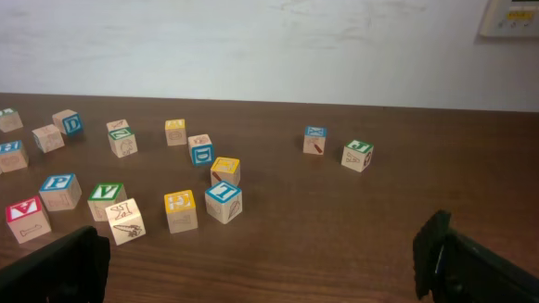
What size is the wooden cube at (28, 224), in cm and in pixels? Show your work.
Physical span ~ 4.1 cm
Edge pixels: (20, 202), (34, 237)
Span in pixels = sqrt((34 - 20)**2 + (237 - 202)**2) = 38 px
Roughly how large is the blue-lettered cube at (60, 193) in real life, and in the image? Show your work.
Physical span ~ 4.1 cm
Edge pixels: (58, 175), (62, 209)
Span in pixels = sqrt((62 - 58)**2 + (209 - 175)**2) = 34 px
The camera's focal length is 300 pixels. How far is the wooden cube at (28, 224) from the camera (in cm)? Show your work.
Depth = focal length * physical span / span in pixels = 300 * 4.1 / 38 = 32.4 cm
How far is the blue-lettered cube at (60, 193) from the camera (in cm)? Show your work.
Depth = focal length * physical span / span in pixels = 300 * 4.1 / 34 = 36.2 cm
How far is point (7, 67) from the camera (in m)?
0.670
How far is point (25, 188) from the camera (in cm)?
39.1
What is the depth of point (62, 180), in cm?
35.7
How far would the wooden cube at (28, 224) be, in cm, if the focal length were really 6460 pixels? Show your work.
Depth = focal length * physical span / span in pixels = 6460 * 4.1 / 38 = 697.0 cm
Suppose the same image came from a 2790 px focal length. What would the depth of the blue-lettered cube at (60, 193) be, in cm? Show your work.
Depth = focal length * physical span / span in pixels = 2790 * 4.1 / 34 = 336.4 cm
